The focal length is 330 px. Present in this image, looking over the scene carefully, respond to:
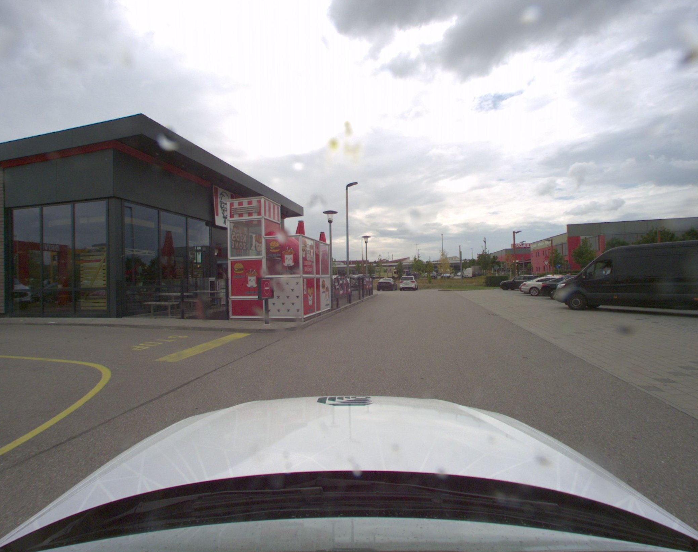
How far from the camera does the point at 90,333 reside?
27.9 ft

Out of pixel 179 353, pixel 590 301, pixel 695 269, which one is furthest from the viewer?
pixel 590 301

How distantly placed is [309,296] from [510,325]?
612cm

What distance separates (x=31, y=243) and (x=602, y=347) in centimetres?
2387

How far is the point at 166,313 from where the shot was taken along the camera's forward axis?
12.2 metres

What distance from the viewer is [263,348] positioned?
671 centimetres

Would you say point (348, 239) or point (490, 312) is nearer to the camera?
point (490, 312)

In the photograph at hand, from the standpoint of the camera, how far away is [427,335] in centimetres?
820

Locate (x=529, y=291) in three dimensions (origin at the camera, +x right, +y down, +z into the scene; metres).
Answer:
(12.91, 1.05, 23.90)

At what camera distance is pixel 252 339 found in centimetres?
749

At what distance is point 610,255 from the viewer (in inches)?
523

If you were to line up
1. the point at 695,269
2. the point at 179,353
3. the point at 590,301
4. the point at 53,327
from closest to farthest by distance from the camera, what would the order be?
the point at 179,353 → the point at 53,327 → the point at 695,269 → the point at 590,301

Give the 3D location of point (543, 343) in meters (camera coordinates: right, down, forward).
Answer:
(4.30, 1.47, 7.41)

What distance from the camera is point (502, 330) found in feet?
29.7

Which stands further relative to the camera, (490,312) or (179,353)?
(490,312)

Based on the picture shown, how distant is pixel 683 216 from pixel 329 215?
88.7 meters

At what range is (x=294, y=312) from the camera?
31.8 ft

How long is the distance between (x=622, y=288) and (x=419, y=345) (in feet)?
35.1

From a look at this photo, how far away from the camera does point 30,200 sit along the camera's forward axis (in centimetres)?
1162

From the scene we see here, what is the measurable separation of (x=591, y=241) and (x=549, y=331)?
3317 inches

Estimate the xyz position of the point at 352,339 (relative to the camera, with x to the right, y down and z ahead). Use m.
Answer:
(0.07, 1.44, 7.58)

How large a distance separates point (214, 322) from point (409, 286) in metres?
28.6

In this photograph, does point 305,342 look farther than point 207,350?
Yes
